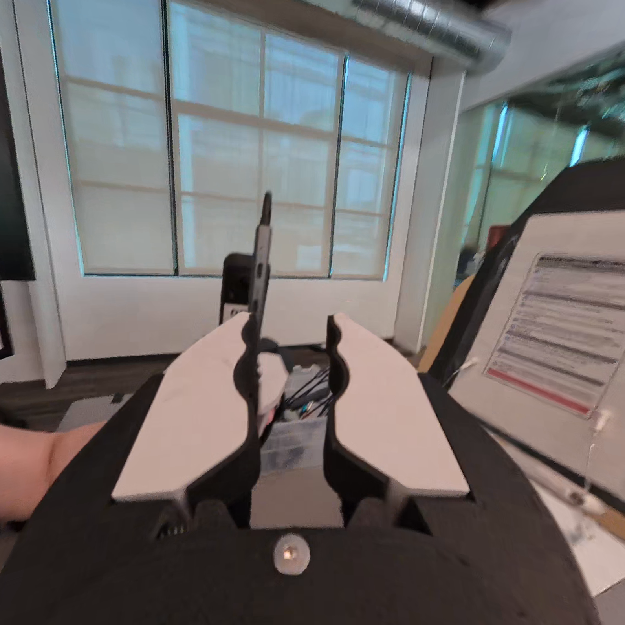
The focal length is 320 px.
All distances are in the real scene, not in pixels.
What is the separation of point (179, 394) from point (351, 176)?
362.2cm

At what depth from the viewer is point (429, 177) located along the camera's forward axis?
345.6cm

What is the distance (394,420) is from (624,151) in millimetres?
6977

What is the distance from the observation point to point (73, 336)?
2.47 meters

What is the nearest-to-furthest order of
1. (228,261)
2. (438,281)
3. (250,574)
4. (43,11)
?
(250,574), (228,261), (43,11), (438,281)

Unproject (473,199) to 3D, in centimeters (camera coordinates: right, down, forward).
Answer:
(195.7, -137.2, 412.5)

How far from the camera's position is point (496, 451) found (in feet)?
0.23

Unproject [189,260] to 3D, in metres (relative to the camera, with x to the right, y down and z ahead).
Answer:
(-1.127, -0.466, 2.840)

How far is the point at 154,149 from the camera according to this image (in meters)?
2.57

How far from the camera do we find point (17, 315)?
83.20 inches

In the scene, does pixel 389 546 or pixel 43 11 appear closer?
pixel 389 546

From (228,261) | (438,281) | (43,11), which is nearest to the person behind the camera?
(228,261)

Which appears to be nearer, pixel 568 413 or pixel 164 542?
pixel 164 542

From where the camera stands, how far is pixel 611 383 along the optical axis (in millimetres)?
340

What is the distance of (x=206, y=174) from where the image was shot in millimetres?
2780

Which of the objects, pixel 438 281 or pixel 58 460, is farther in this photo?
pixel 438 281

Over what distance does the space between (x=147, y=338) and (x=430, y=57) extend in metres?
3.84

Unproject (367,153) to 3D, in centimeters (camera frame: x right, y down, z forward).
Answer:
(54.5, -162.5, 342.7)

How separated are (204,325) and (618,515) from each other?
2941 mm

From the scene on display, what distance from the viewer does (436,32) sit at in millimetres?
2597

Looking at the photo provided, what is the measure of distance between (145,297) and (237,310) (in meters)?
2.72

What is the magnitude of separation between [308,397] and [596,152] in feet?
20.40

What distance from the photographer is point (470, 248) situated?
3642 mm
